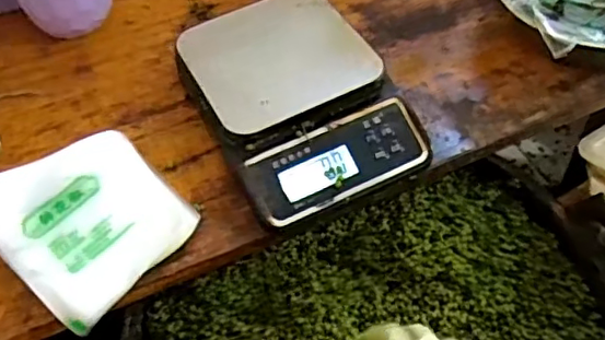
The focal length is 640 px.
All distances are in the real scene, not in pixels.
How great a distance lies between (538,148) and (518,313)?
56.0 cm

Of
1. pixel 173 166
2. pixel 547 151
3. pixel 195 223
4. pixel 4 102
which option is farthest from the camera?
pixel 547 151

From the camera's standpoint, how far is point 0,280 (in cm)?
50.4

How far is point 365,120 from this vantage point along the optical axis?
52.5cm

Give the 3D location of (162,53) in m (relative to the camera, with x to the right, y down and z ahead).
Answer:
(-0.140, -0.117, 0.642)

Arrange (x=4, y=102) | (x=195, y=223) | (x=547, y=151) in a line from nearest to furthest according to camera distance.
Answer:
(x=195, y=223), (x=4, y=102), (x=547, y=151)

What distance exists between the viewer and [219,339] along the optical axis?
1.877 feet

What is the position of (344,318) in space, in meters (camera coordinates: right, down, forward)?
(0.036, 0.128, 0.555)

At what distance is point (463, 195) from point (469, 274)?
0.313 ft

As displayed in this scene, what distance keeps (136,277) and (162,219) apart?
48 mm

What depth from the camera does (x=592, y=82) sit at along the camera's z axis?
56.1 centimetres

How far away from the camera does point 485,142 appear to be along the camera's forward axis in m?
0.53

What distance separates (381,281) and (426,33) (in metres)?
0.25

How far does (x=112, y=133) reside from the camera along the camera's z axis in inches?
21.89

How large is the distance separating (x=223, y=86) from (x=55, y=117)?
18.4 centimetres

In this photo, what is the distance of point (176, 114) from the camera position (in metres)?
0.59

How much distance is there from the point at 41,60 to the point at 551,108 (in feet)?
1.63

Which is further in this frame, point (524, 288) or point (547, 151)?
point (547, 151)

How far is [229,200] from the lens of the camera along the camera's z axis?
521 millimetres

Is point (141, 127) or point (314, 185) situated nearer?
point (314, 185)

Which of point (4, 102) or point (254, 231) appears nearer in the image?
point (254, 231)

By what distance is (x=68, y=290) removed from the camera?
0.46 metres

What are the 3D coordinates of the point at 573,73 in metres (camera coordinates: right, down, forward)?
(0.240, -0.085, 0.565)
